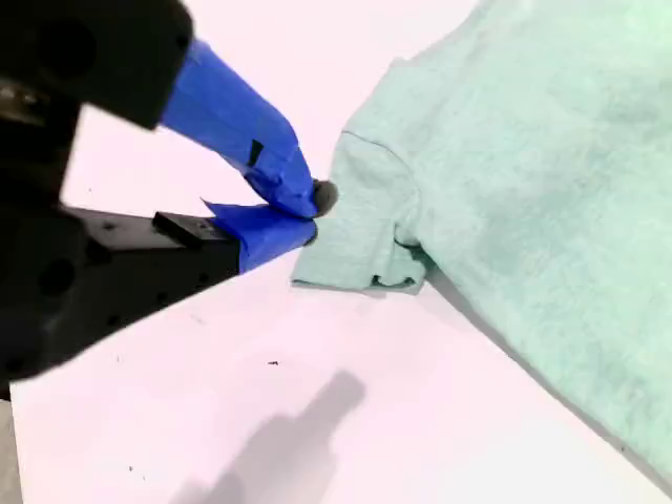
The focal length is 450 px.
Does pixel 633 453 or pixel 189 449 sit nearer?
pixel 633 453

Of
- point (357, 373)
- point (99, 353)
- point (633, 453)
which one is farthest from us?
point (99, 353)

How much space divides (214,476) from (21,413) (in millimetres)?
159

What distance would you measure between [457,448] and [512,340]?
4.5 centimetres

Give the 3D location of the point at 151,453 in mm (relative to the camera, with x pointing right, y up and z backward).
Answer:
(-96, -107, -214)

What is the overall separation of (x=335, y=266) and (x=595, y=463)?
0.133 metres

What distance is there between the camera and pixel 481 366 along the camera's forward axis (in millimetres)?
167

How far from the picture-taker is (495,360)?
16.6cm

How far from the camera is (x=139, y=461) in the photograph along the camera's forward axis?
214 millimetres

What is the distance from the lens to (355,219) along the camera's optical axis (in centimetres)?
23.4

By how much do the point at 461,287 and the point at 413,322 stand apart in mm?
26

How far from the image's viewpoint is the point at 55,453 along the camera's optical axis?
24.3 cm

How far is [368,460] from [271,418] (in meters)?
0.049

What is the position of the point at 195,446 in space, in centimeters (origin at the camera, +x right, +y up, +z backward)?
(-7.3, -10.0, -20.4)

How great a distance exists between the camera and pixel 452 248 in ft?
0.632

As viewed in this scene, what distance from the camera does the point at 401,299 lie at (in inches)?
7.78

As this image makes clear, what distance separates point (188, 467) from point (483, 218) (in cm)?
17.4

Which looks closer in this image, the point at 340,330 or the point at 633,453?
the point at 633,453

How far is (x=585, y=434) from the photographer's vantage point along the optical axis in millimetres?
143

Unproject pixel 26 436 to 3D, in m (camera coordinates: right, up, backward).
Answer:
(-0.186, -0.119, -0.260)

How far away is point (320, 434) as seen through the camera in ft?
0.593

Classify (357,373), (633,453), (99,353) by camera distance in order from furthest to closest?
(99,353)
(357,373)
(633,453)

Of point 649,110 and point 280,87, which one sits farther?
point 280,87
